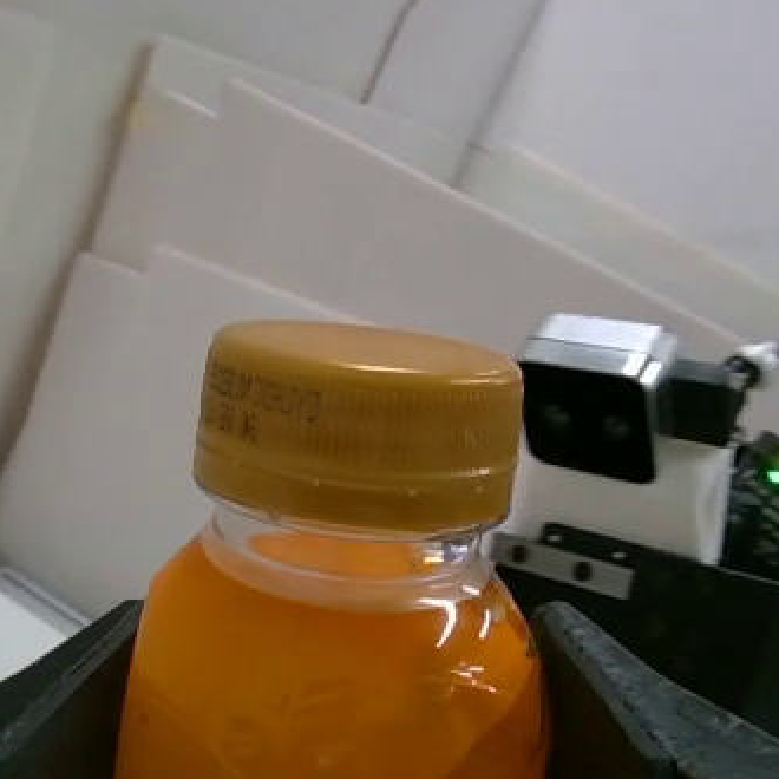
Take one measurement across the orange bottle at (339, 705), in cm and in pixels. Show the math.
Physical size ≈ 5.4 cm
Endpoints: (127, 691), (546, 719)
Size in the image = √((546 - 127)² + (719 - 691)²) = 420 px
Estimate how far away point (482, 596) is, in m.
0.122
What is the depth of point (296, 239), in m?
0.894
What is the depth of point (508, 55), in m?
1.843
